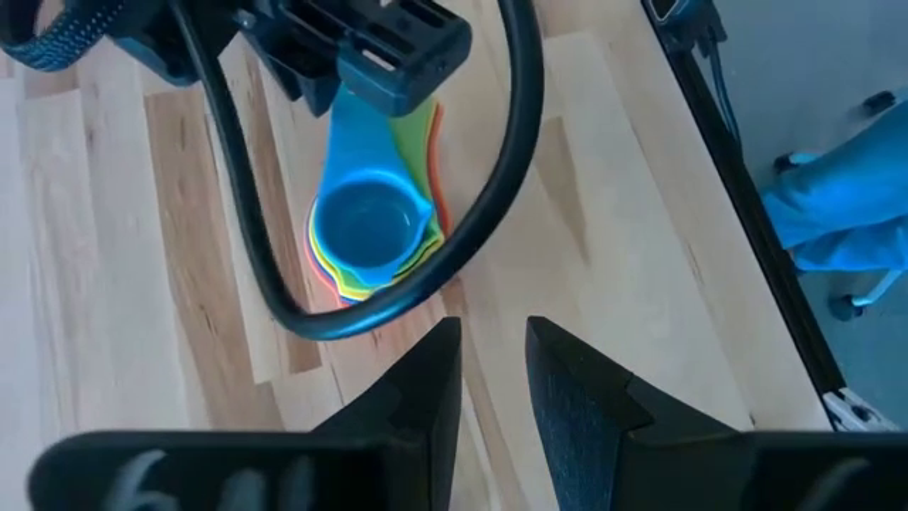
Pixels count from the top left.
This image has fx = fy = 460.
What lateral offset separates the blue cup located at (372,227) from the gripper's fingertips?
The left/right displacement of the blue cup located at (372,227) relative to the tool tip is 6.0 centimeters to the left.

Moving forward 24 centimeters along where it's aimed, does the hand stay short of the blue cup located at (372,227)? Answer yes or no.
No.

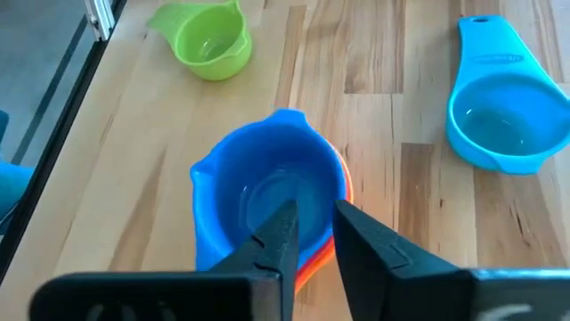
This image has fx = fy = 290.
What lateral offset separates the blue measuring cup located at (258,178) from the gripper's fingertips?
The left/right displacement of the blue measuring cup located at (258,178) relative to the tool tip is 3.0 centimeters to the left.

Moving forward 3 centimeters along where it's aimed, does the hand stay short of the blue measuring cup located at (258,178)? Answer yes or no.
Yes.

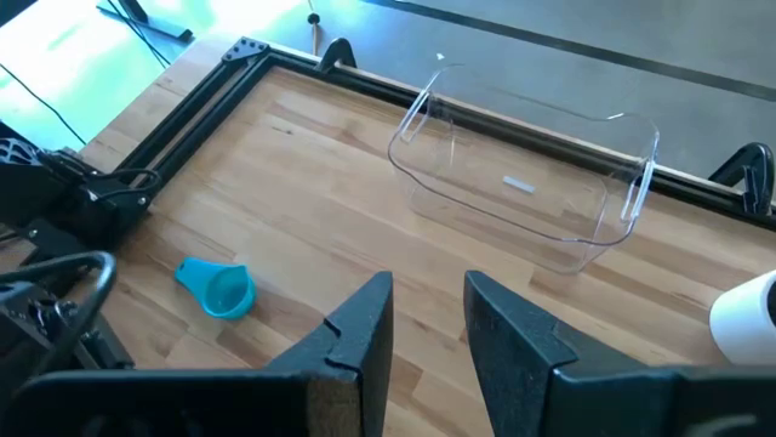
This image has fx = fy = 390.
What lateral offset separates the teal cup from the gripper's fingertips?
The left/right displacement of the teal cup relative to the tool tip is 22.4 centimeters to the left.

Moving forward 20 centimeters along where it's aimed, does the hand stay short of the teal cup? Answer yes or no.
Yes.

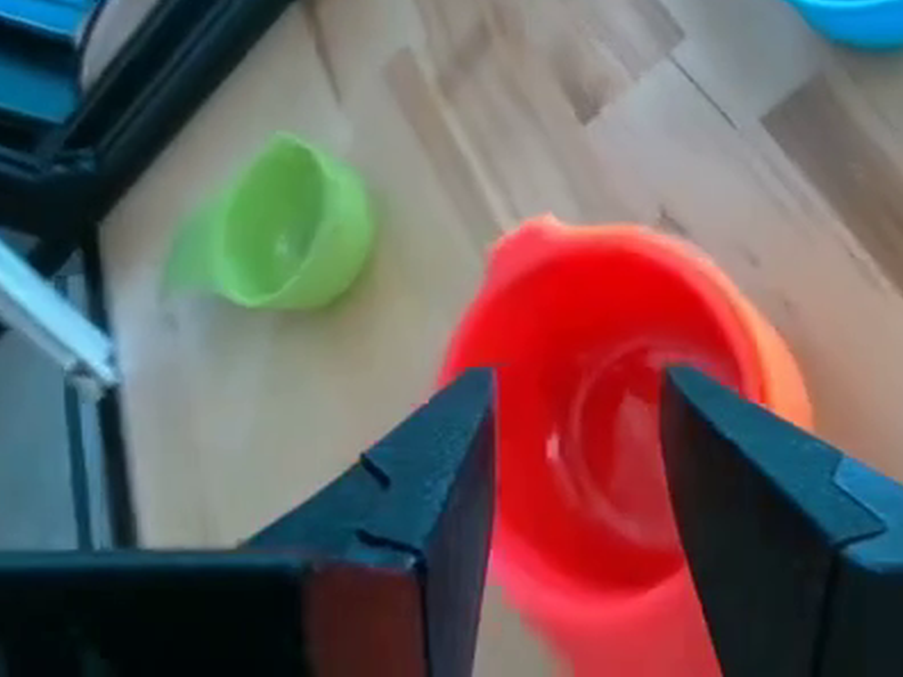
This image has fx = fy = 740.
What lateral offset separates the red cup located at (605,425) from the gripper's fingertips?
The left/right displacement of the red cup located at (605,425) relative to the tool tip is 1.3 centimeters to the right.

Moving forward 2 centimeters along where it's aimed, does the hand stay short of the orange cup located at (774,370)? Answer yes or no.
Yes.

